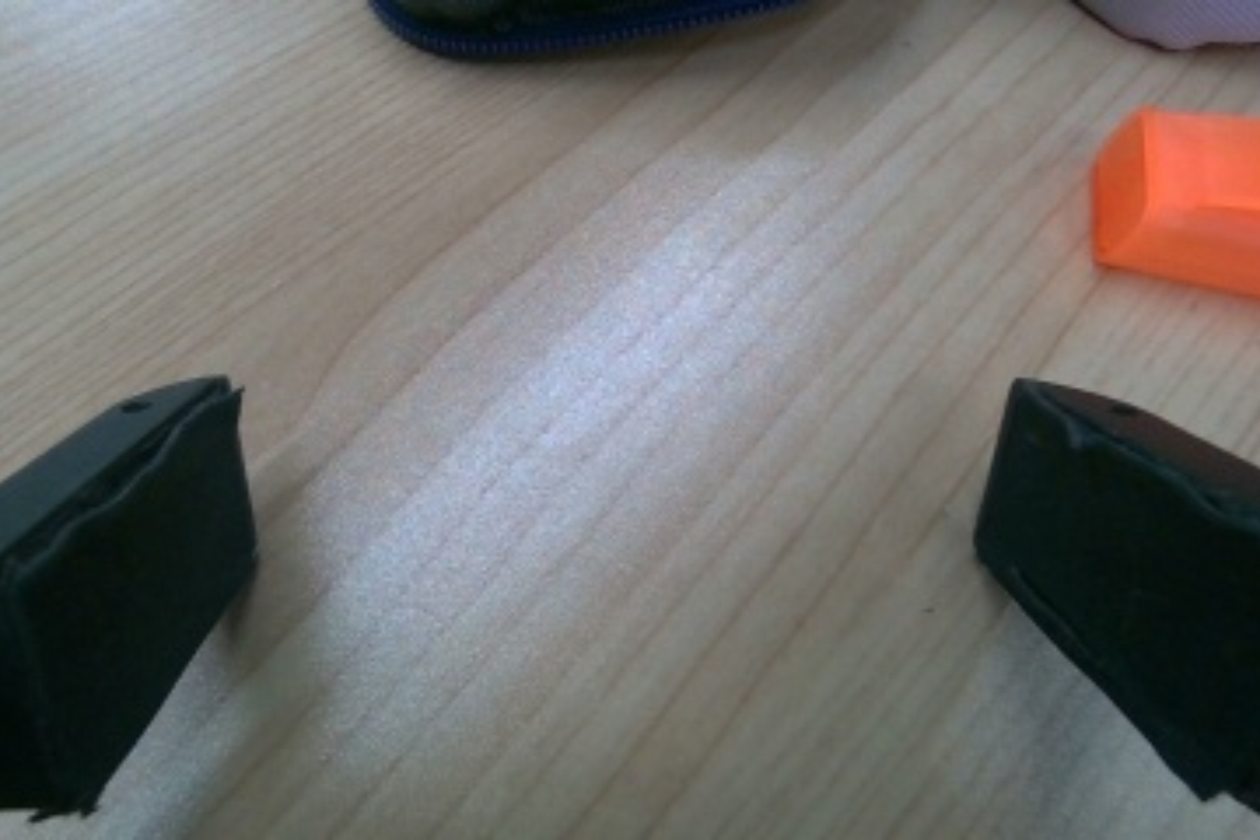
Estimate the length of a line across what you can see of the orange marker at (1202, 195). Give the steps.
Physical span ~ 2.4 cm
Edge pixels: (1195, 285), (1210, 114)
Apparent span = sqrt((1210 - 1195)**2 + (285 - 114)**2) = 172 px
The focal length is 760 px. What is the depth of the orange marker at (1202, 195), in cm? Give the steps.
Depth = focal length * physical span / apparent span = 760 * 2.4 / 172 = 10.6 cm
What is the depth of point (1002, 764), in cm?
8.7
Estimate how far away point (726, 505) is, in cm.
9.9
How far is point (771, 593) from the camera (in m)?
0.10
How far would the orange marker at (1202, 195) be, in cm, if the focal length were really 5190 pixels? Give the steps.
Depth = focal length * physical span / apparent span = 5190 * 2.4 / 172 = 72.4 cm
